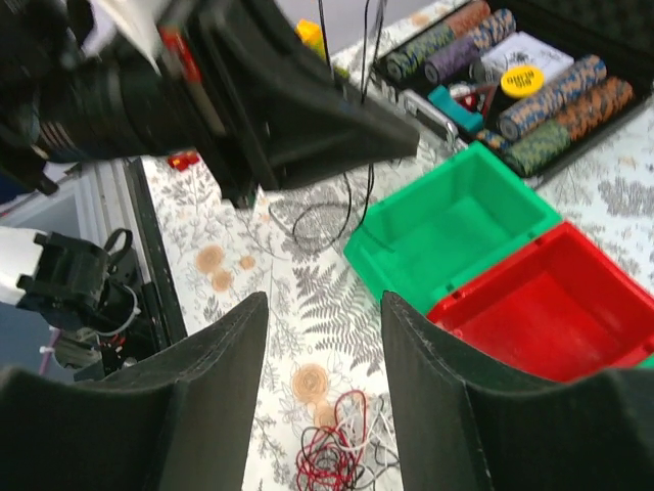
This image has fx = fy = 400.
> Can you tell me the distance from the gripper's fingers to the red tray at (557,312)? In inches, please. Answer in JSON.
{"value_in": 13.4}
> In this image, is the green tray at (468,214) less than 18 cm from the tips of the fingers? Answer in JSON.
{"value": false}
